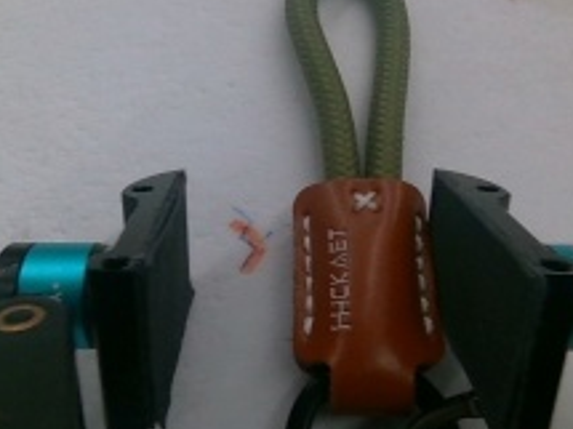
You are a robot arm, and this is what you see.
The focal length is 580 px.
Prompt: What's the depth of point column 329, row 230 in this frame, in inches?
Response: It's about 4.0 in away.

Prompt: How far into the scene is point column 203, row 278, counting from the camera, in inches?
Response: Around 4.3 in.

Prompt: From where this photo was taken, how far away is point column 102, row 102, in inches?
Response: 4.9 in.

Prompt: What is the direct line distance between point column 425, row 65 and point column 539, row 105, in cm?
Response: Straight line: 2.6 cm.

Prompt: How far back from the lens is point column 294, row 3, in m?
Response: About 0.133 m.

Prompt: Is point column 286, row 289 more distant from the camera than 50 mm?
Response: Yes.

